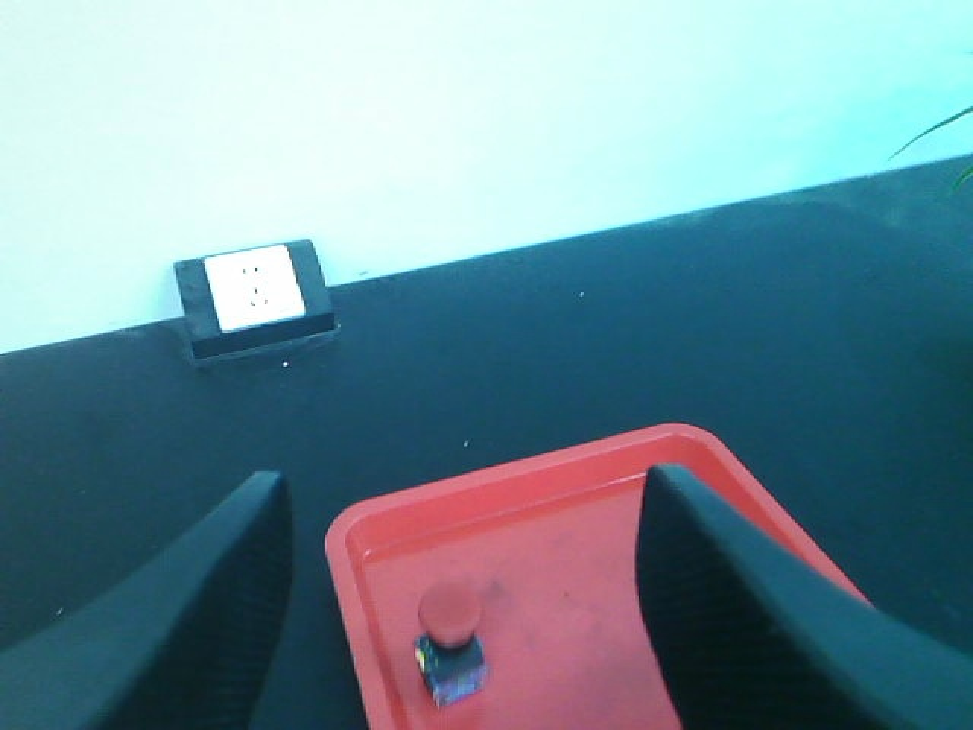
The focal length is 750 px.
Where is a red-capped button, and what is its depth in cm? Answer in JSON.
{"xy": [450, 609], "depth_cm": 44.4}
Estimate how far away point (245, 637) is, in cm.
9.6
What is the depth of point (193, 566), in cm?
8.7
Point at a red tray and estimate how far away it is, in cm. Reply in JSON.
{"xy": [535, 531], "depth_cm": 58.7}
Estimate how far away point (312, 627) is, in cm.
52.0
